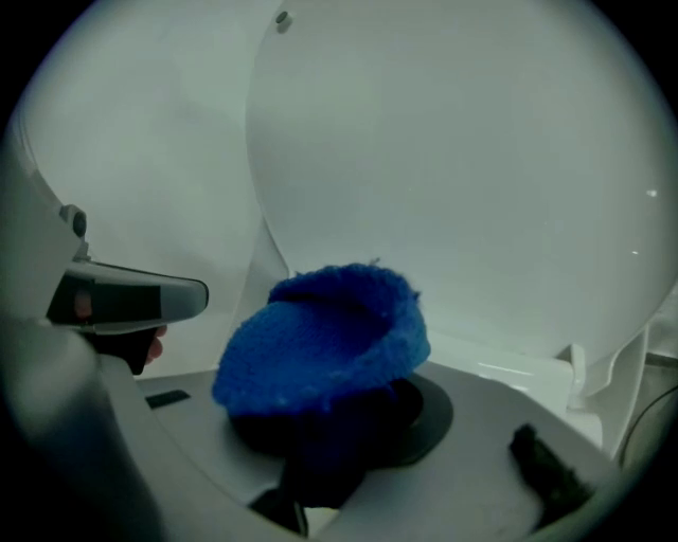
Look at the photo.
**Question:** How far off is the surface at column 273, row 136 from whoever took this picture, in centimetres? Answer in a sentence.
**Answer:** The surface at column 273, row 136 is at a depth of 11.5 centimetres.

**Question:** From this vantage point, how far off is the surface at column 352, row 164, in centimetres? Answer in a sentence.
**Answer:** The surface at column 352, row 164 appears at a camera distance of 10.1 centimetres.

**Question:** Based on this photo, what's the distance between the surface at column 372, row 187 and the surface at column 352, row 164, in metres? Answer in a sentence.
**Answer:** Going straight from the surface at column 372, row 187 to the surface at column 352, row 164 covers 0.022 metres.

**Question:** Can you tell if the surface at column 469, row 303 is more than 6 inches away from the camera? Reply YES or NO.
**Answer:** NO.

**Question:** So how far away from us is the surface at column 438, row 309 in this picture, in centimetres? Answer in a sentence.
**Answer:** Relative to the camera, the surface at column 438, row 309 sits at a depth of 11.0 centimetres.

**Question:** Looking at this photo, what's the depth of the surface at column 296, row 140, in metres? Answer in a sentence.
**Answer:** Measured from the camera, the surface at column 296, row 140 is 0.109 metres away.

